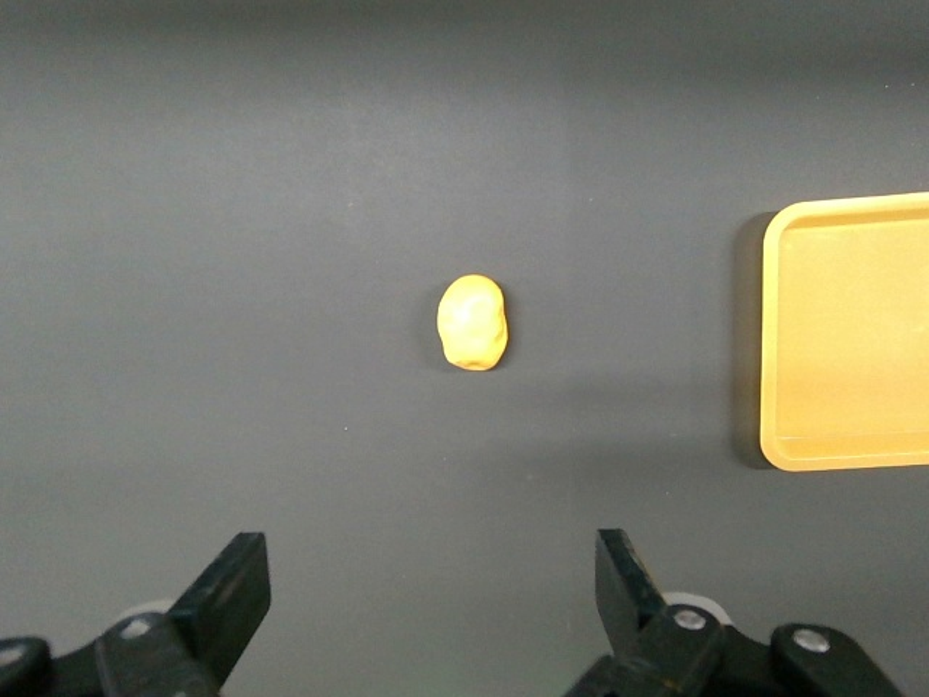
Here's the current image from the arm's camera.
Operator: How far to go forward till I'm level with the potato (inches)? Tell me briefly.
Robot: Still 14.4 inches.
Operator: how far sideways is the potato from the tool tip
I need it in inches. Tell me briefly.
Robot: 0.6 inches right, more or less.
